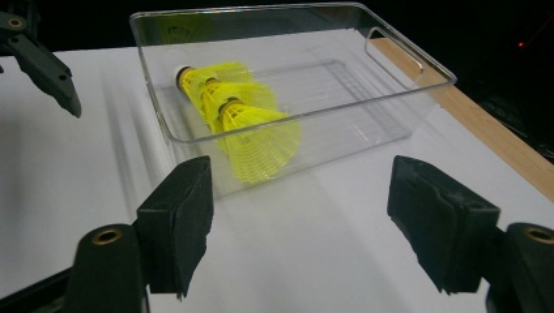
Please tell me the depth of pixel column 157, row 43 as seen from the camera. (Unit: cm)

26.9

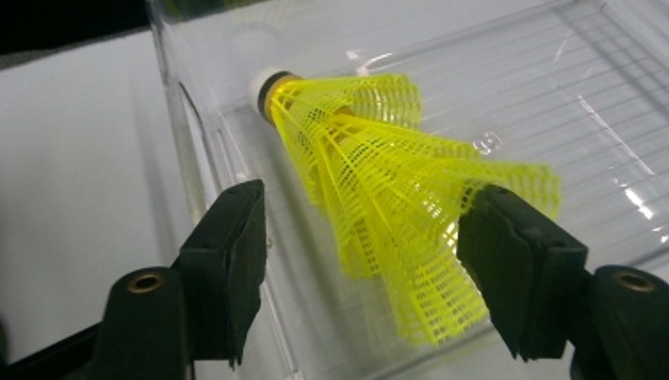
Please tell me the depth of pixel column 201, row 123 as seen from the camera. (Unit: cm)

20.8

